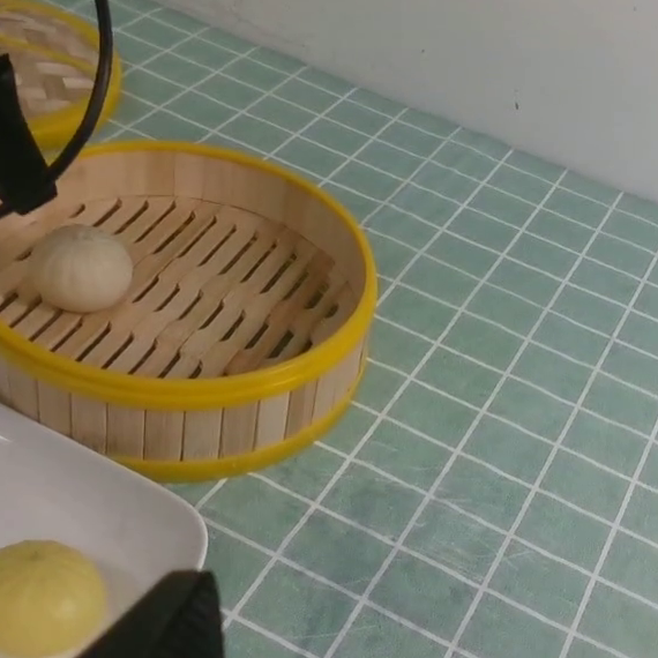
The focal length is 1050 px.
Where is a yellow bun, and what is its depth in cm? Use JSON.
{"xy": [36, 591], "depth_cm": 43.2}
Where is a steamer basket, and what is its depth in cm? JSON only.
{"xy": [200, 378], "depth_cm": 51.3}
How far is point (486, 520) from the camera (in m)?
0.565
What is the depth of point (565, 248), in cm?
77.6
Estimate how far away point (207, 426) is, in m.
0.524
